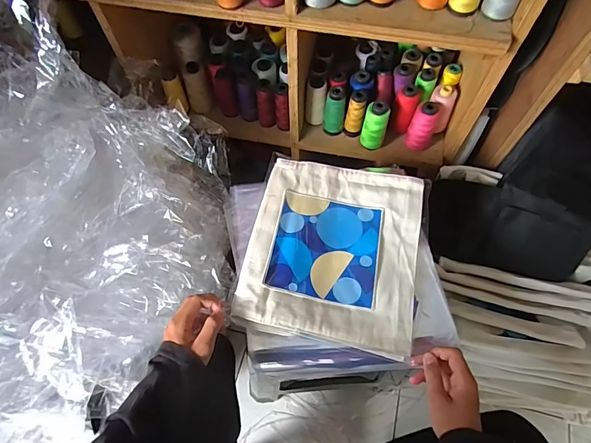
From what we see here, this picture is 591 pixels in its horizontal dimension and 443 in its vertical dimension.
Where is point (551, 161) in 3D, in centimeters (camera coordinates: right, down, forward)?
(49.1, -11.5, 74.6)

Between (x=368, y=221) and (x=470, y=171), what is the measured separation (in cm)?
33.4

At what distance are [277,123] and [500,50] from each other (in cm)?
45.2

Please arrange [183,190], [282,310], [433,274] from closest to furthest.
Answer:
[282,310] → [433,274] → [183,190]

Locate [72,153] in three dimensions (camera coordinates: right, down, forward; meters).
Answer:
(-0.331, -0.101, 0.575)

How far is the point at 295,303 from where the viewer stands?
0.523 meters

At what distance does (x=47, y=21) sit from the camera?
494mm

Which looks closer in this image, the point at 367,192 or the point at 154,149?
the point at 367,192

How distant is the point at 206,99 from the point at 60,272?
0.499 metres

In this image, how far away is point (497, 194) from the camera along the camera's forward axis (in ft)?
2.379

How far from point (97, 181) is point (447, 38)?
58.1 cm

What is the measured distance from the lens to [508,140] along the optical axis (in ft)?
2.476

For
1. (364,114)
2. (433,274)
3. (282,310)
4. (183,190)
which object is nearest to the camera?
(282,310)

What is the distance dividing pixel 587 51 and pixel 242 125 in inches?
26.32

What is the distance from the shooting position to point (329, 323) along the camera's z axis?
1.689 feet

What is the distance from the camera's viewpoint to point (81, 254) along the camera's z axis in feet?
2.018

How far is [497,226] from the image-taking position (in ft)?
2.415

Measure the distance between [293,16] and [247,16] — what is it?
0.074 metres

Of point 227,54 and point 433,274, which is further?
point 227,54

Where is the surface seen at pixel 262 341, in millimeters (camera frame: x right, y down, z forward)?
(-45, 166, 532)

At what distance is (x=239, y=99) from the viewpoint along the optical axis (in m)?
0.855

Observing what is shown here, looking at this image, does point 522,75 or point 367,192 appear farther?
point 522,75

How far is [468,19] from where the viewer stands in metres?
0.580
